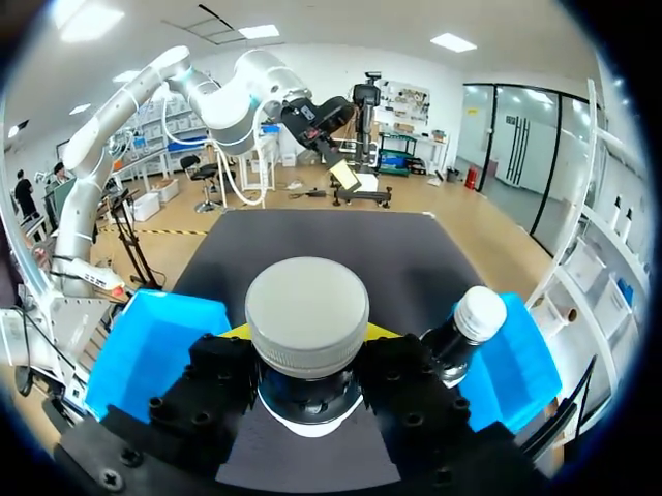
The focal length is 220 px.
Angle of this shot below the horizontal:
36°
